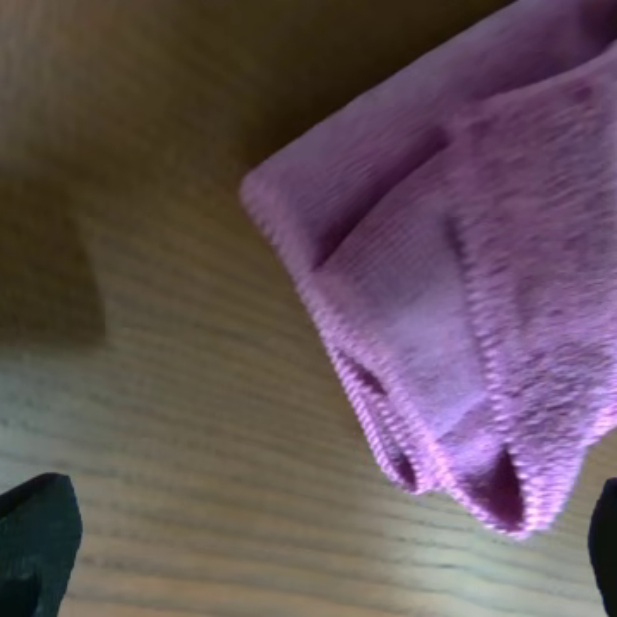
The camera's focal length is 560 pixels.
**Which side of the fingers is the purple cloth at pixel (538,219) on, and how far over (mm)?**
44 mm right

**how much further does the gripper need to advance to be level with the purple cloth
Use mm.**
42 mm

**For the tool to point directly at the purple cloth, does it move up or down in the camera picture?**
Up

